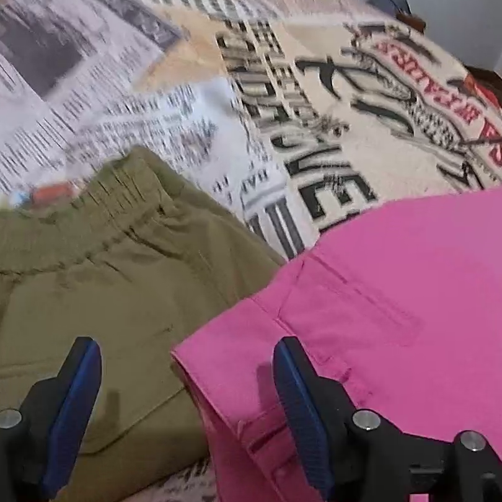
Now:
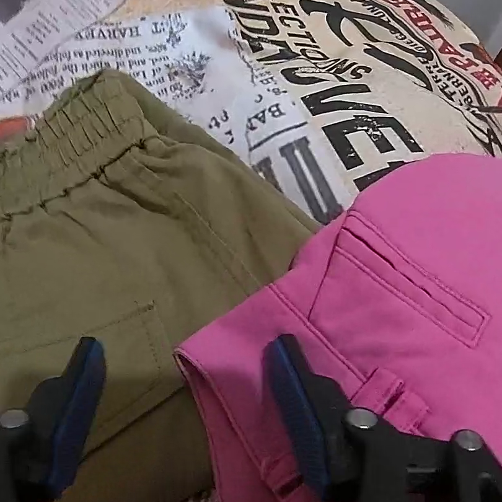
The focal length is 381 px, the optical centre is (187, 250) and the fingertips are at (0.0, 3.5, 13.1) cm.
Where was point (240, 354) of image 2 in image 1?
[225, 357]
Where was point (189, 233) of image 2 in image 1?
[197, 274]
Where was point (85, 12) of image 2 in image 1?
[111, 89]
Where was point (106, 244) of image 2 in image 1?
[137, 284]
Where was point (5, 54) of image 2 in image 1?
[48, 128]
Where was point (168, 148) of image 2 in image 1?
[181, 212]
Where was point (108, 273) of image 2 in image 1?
[138, 305]
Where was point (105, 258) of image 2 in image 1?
[136, 294]
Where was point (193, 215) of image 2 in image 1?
[200, 259]
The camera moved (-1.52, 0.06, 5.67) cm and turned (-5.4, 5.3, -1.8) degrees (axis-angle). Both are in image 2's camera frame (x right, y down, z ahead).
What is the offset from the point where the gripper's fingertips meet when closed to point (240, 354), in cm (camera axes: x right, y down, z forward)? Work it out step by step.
In image 1: (225, 357)
Lens distortion: small
Corrected for the turn = (225, 357) rotated by (5.4, -5.3, 1.8) degrees = (186, 319)
Parallax in x = 186 - 240 = -54 px
Pixels from centre = 186 - 187 = -1 px
Depth = (focal length * move right - pixels from centre * move ahead) / parallax = (381 * (-1.52) - (-1) * 5.67) / (-54) = (-579.12 - (-5.67)) / (-54) = -573.45 / (-54) = 10.6 cm
Right of the camera = (x - centre x) * depth / focal length = (240 - 187) * 10.6 / 381 = 1.5 cm
Down from the camera = (y - centre y) * depth / focal length = (354 - 250) * 10.6 / 381 = 2.9 cm
From the fingertips = (right, down, depth) - fingertips = (1.5, 2.9, 10.6) - (0.0, 3.5, 13.1) = (1.5, -0.6, -2.5) cm
Between the fingers? maybe
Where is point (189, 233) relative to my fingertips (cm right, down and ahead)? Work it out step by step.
In image 1: (197, 274)
Lens distortion: small
Corrected for the turn = (197, 274) rotated by (5.4, -5.3, 1.8) degrees = (162, 238)
Parallax in x = 162 - 189 = -27 px
Pixels from centre = 162 - 187 = -25 px
Depth = (focal length * move right - pixels from centre * move ahead) / parallax = (381 * (-1.52) - (-25) * 5.67) / (-27) = (-579.12 - (-141.75)) / (-27) = -437.37 / (-27) = 16.2 cm
Right of the camera = (x - centre x) * depth / focal length = (189 - 187) * 16.2 / 381 = 0.1 cm
Down from the camera = (y - centre y) * depth / focal length = (233 - 250) * 16.2 / 381 = -0.7 cm
From the fingertips = (right, down, depth) - fingertips = (0.1, -0.7, 16.2) - (0.0, 3.5, 13.1) = (0.1, -4.2, 3.1) cm
Between the fingers? no
